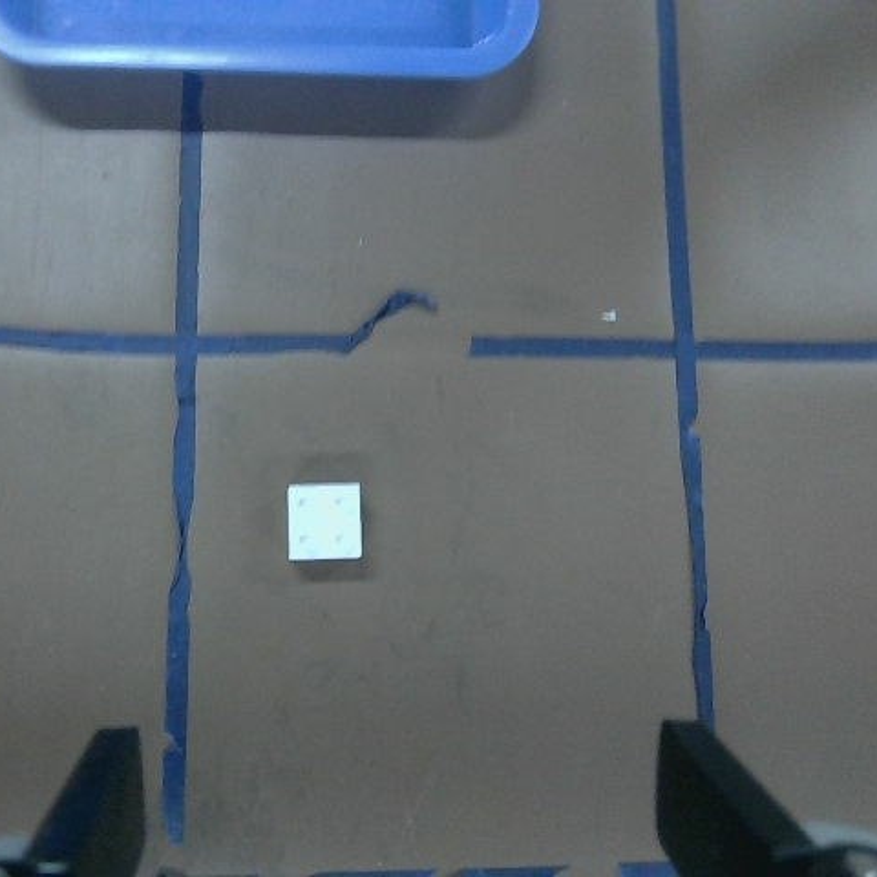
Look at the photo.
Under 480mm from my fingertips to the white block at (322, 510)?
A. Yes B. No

A

